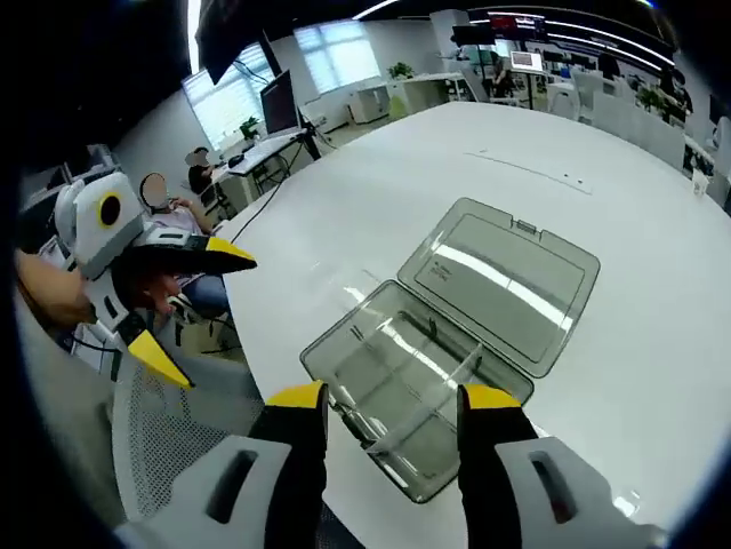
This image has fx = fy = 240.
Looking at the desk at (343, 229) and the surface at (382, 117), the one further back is the surface at (382, 117).
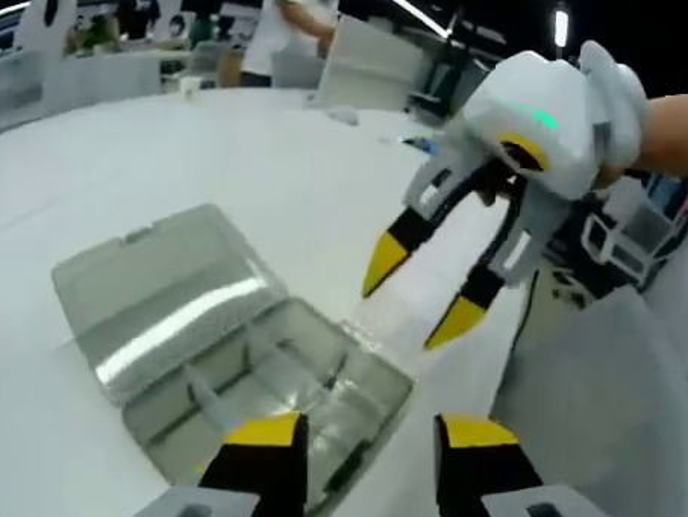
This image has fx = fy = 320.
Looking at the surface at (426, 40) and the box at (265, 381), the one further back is the surface at (426, 40).
